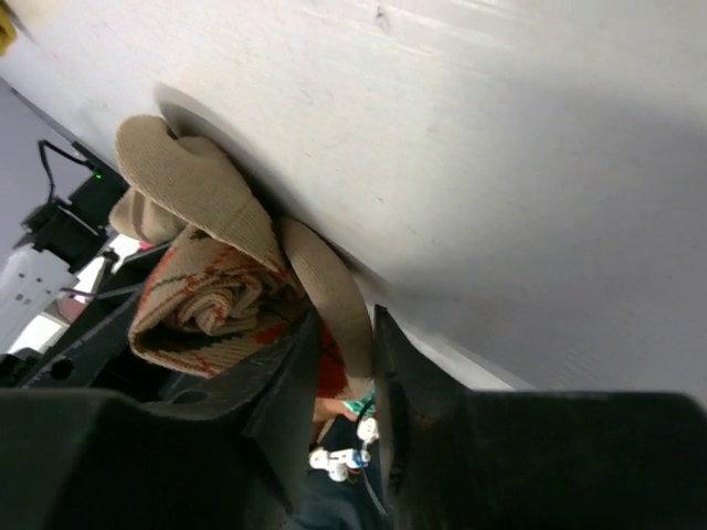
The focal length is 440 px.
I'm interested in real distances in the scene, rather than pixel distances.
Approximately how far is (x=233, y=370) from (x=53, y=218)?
60.0 centimetres

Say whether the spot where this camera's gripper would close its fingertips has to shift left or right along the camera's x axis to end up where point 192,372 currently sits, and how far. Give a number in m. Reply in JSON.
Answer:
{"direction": "left", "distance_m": 0.050}

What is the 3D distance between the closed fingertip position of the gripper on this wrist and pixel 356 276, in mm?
15

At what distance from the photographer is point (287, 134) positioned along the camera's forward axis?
92mm

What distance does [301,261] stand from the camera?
0.132 m

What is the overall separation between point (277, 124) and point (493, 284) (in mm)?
55

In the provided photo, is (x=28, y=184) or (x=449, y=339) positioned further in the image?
(x=28, y=184)

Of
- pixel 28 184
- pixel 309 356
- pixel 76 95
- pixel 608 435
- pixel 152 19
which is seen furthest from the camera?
pixel 28 184

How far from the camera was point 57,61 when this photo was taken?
211 millimetres

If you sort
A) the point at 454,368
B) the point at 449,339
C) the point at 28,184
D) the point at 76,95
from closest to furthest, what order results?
the point at 449,339, the point at 454,368, the point at 76,95, the point at 28,184

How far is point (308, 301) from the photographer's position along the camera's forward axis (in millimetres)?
150

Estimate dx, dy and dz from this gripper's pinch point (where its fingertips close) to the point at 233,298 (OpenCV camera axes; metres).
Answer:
(-0.036, -0.007, -0.012)

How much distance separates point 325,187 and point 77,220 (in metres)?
0.609

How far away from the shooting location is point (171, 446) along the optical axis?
43 mm

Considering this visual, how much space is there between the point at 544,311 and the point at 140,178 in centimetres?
10.6

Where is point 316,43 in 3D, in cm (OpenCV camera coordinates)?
(-0.6, -2.9, 5.8)

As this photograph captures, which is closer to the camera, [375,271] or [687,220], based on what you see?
[687,220]

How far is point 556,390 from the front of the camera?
0.341ft

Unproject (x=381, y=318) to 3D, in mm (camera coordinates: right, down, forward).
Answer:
(6, 17, 130)

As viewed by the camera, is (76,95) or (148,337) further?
(76,95)

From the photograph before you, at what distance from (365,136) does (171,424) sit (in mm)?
50

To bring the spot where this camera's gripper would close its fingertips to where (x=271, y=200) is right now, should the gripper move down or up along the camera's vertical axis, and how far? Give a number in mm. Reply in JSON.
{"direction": "up", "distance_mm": 40}

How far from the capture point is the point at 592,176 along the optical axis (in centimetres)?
4.4

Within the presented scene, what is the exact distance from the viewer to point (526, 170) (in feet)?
0.164

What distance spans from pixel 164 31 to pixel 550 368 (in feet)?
0.363

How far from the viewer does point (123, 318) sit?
172 mm

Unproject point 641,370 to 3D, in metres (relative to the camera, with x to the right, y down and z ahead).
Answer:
(0.043, 0.017, 0.066)
